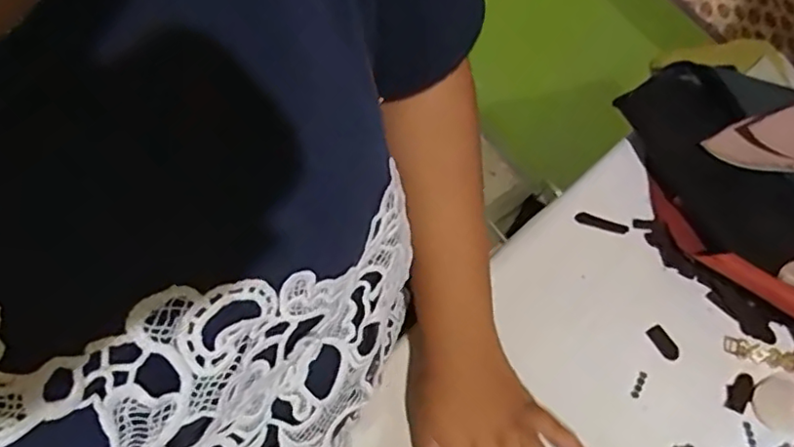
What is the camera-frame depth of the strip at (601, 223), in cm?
49.7
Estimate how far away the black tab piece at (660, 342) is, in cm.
46.2
